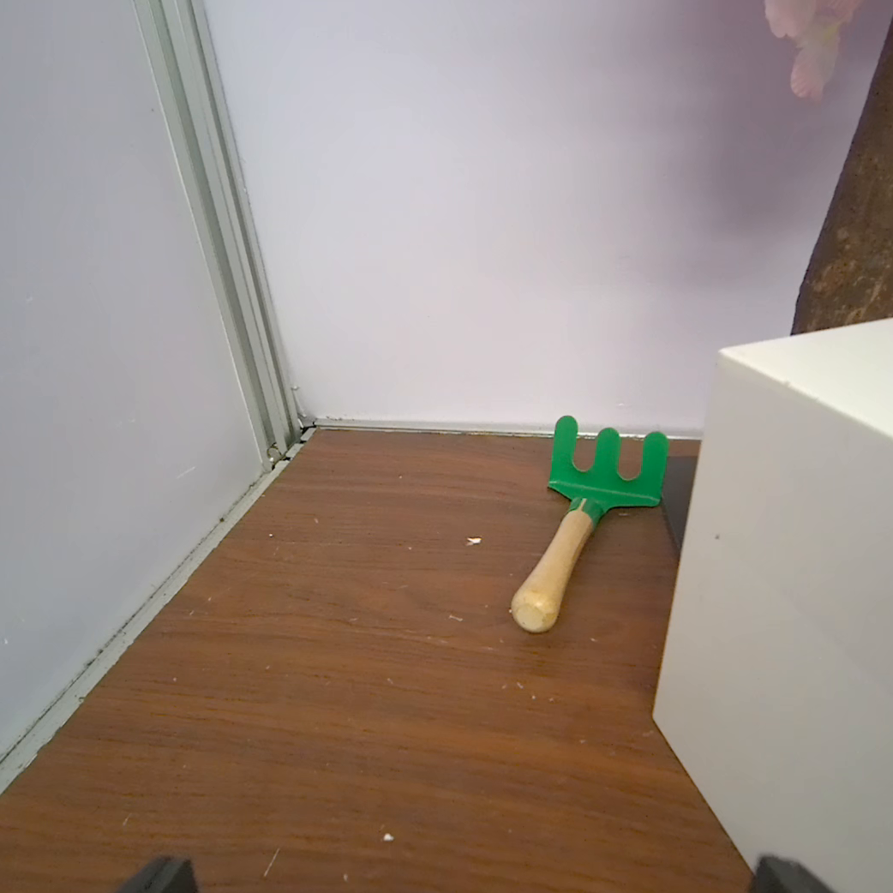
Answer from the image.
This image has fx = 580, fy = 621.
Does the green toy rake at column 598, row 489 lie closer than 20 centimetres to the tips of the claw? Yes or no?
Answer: no
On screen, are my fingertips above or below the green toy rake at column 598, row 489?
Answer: below
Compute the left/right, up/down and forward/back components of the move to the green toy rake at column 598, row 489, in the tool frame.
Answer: right by 8.8 centimetres, down by 5.8 centimetres, forward by 28.4 centimetres
